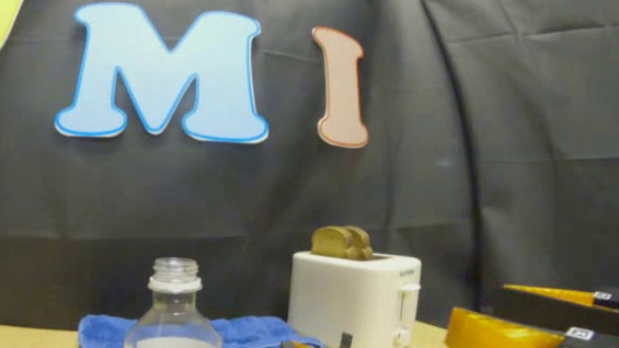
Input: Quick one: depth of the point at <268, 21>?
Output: 697mm
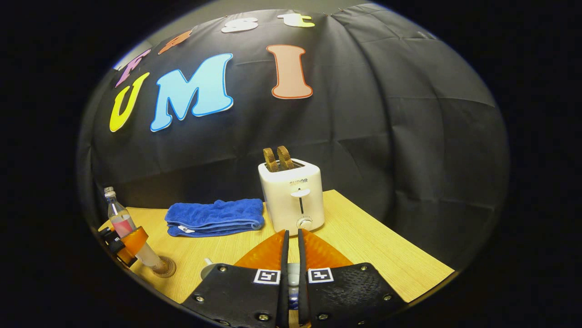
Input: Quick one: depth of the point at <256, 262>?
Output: 82mm
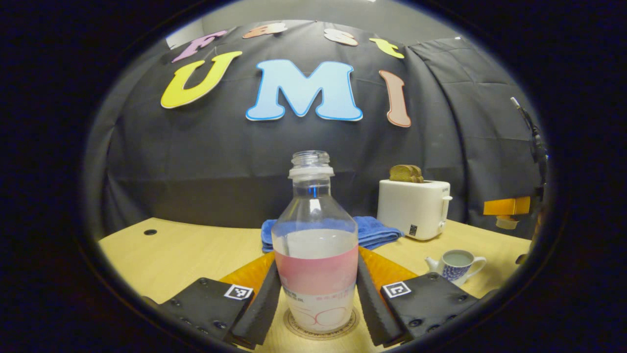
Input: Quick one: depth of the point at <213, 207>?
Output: 409mm
